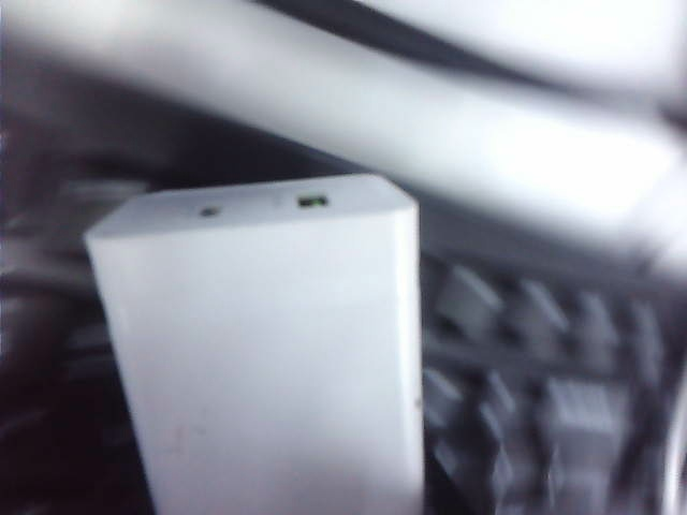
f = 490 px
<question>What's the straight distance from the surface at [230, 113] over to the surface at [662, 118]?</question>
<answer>Around 128 millimeters, point to point.</answer>
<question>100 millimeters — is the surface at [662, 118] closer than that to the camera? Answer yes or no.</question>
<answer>no</answer>
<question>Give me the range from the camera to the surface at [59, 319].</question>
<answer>It's about 90 millimeters away.</answer>
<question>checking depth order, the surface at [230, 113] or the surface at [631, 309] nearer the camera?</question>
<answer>The surface at [230, 113] is the nearer one.</answer>
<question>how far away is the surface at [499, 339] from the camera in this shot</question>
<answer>About 123 millimeters.</answer>
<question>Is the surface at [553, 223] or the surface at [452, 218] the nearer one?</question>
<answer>The surface at [452, 218], it seems.</answer>
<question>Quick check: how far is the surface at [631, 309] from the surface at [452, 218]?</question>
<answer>roughly 63 millimeters</answer>
